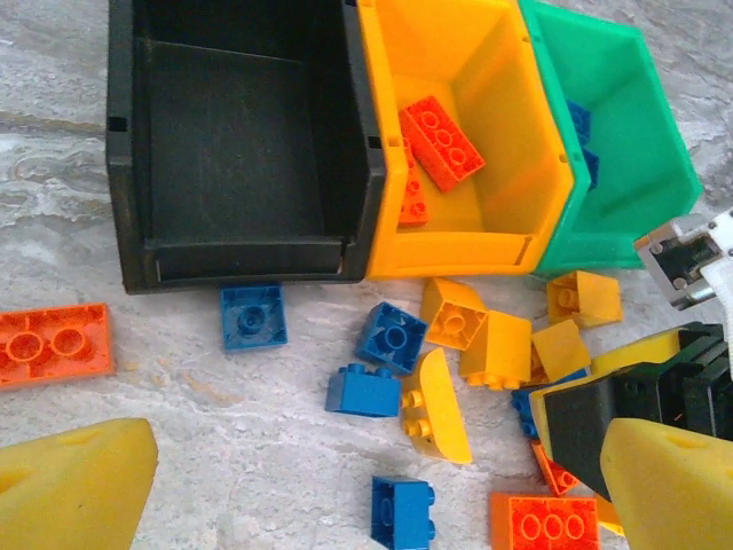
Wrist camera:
- how do i move the hand so it points straight at the black bin at pixel (246, 138), left/right and up/down
- 8.3 cm left, then 2.8 cm up
- Lateral offset direction of the containers at pixel (452, 254) relative to the TCP: left or right?
- right
- How deep is the containers at pixel (452, 254) relative to the fingertips, in the gripper's pointing direction?
- 17.8 cm
- Report the distance the black bin at pixel (246, 138) lies ahead of the fingertips along the gripper's heading.
- 22.2 cm
